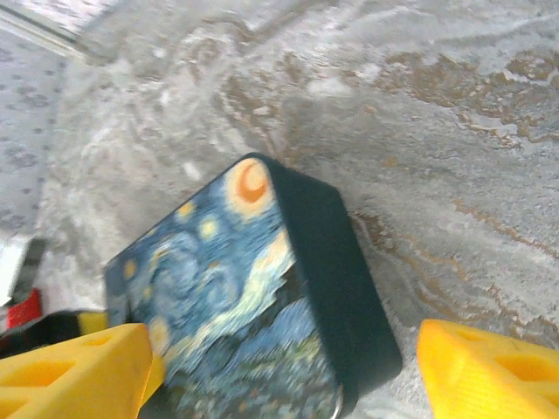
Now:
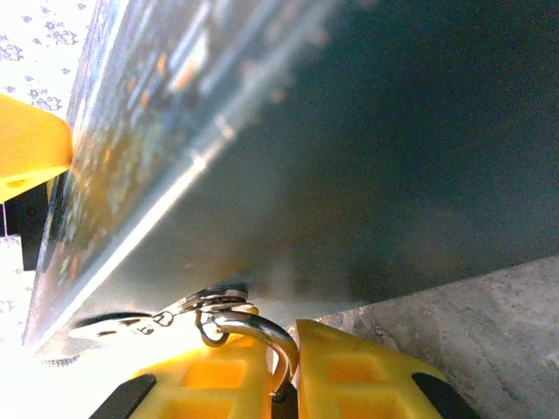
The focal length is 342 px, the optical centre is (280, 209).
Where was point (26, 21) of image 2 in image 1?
out of view
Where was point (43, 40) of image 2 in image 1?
out of view
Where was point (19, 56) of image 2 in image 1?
out of view
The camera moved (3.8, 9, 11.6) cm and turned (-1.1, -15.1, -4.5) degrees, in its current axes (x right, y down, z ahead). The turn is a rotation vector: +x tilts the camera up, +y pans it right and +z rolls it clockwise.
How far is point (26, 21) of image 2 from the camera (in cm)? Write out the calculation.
In image 1: out of view, so can't triangulate
Estimated depth ≈ 54.2 cm
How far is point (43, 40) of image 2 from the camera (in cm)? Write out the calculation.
In image 1: out of view, so can't triangulate
Estimated depth ≈ 55.6 cm
